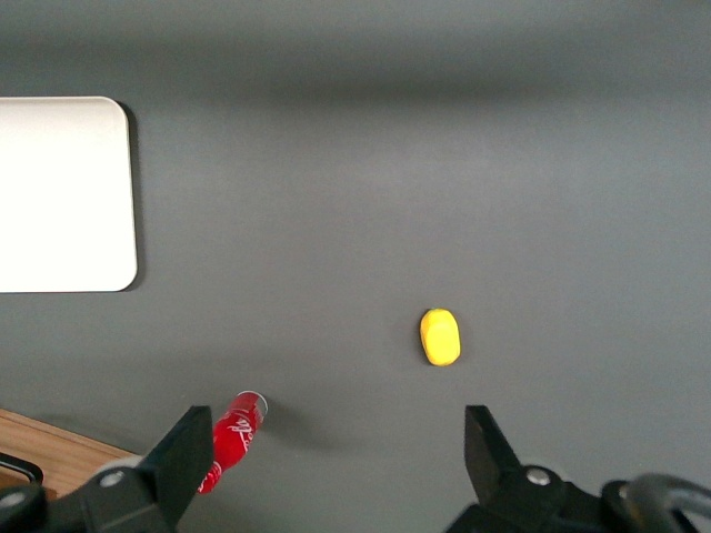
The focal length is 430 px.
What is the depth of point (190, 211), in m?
0.597
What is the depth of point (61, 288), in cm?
60.6
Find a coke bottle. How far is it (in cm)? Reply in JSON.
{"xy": [236, 436], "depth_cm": 51.7}
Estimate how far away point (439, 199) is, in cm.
59.6
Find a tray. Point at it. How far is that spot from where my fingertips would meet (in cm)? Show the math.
Where the fingertips would meet: at (333, 414), depth: about 15.5 cm
Tray: at (67, 194), depth: about 59.3 cm
Ahead = object depth - fingertip depth = 59.3 - 15.5 = 43.8 cm
Right of the fingertips: about -40.1 cm
Down from the fingertips: about -15.4 cm
Distance = sqrt(ahead^2 + right^2 + down^2) = sqrt(43.8^2 + (-40.1)^2 + (-15.4)^2) = 61.3 cm
